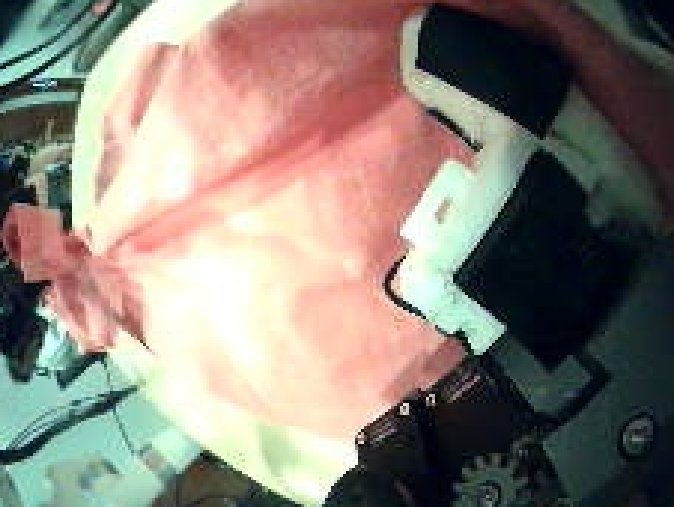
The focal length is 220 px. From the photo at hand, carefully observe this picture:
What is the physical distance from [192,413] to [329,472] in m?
0.237

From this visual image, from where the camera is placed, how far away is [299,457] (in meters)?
0.183

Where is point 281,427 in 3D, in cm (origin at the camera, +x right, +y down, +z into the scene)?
(-5.5, 16.9, 17.7)

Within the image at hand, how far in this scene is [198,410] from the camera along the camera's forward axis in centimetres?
24.3

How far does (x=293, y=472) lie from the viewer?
20.0 centimetres

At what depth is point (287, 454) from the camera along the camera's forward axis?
0.621ft

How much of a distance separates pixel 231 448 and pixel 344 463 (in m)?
0.213

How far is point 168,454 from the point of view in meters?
0.264

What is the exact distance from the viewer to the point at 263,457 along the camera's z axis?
0.700ft

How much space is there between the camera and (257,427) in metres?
0.194

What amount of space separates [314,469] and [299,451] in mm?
37

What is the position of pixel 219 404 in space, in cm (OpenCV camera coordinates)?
(-14.1, 17.5, 21.0)

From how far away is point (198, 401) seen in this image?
9.14 inches

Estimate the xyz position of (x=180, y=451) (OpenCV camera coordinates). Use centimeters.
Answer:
(-32.6, 39.7, 28.6)

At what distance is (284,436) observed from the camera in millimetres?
180
